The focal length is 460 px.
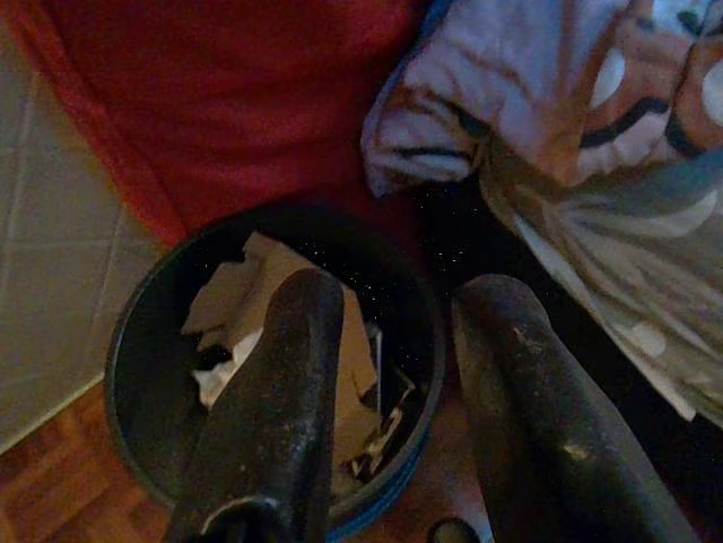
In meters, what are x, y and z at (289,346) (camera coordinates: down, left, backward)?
(0.012, 0.011, -0.071)

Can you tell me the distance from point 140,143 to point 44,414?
1.783 ft

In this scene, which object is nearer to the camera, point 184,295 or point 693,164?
point 693,164

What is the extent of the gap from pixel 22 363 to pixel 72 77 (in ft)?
1.516

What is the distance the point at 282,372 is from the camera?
2.60 inches

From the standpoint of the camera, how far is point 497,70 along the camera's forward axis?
0.362 m

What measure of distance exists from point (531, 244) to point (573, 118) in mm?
161

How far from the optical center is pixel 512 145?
0.379 metres

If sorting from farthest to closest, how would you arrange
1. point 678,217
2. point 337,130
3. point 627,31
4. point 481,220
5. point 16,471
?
point 16,471 > point 481,220 > point 337,130 > point 678,217 > point 627,31

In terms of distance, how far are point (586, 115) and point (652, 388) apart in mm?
295

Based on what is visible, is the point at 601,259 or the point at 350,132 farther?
the point at 350,132

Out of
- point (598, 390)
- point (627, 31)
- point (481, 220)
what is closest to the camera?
point (598, 390)

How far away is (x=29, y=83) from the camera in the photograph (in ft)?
1.302

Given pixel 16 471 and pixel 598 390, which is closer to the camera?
pixel 598 390

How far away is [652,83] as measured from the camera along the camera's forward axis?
0.272 meters

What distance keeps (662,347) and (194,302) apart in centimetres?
44.3

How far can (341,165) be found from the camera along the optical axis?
50.0 cm

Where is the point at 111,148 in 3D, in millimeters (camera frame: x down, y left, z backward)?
(-91, 190, -343)

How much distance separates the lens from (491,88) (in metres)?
0.370

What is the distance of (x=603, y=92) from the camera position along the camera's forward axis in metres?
0.282

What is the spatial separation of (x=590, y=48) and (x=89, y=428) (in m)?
0.775

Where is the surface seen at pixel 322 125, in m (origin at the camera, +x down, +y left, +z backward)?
(-0.136, 0.038, -0.430)

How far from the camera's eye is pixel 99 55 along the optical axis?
26.7cm
